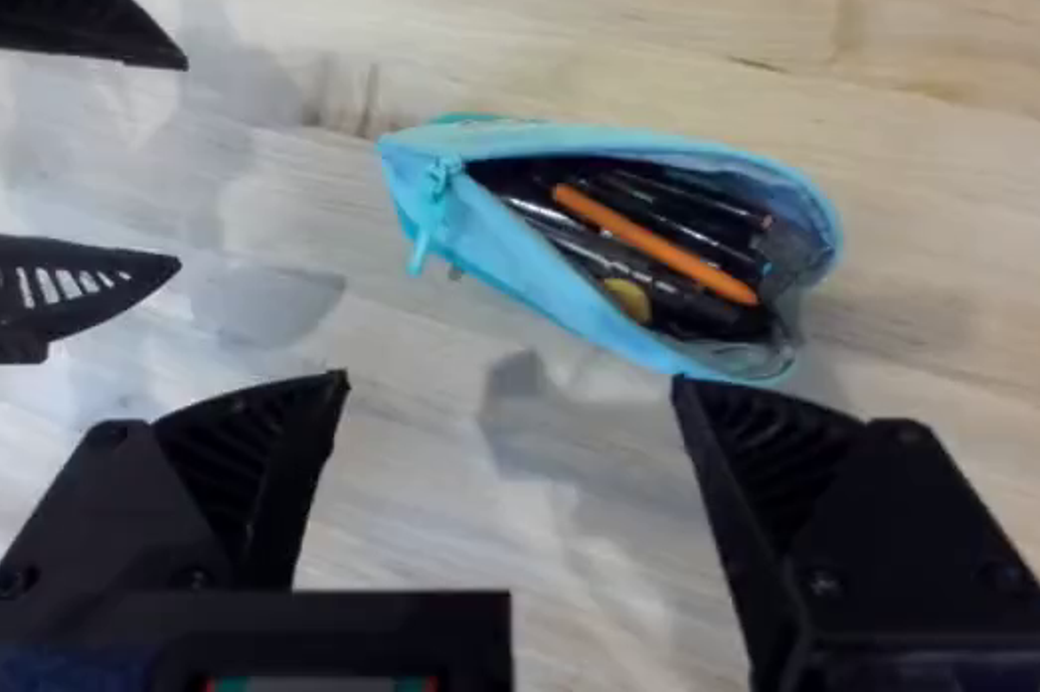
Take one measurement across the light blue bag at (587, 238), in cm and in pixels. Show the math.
Actual span ≈ 21.9 cm
Edges: (394, 202), (816, 282)
Span in the image = √((816 − 394)² + (282 − 202)²) = 430 px
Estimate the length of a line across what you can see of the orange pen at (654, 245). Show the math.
Actual span ≈ 11.1 cm
Edges: (553, 190), (752, 299)
Span in the image = √((752 − 553)² + (299 − 190)²) = 227 px
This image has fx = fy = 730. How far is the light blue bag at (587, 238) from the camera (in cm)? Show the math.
Distance from the camera = focal length × actual span / span in the image = 730 × 21.9 / 430 = 37.2 cm
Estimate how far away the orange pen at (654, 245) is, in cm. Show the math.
Distance from the camera = focal length × actual span / span in the image = 730 × 11.1 / 227 = 35.7 cm
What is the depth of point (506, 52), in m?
0.419
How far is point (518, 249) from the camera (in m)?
0.329
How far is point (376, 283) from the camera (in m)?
0.433
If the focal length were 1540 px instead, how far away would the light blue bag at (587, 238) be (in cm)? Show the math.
Distance from the camera = focal length × actual span / span in the image = 1540 × 21.9 / 430 = 78.4 cm
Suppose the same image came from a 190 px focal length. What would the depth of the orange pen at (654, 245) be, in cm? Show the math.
Distance from the camera = focal length × actual span / span in the image = 190 × 11.1 / 227 = 9.3 cm
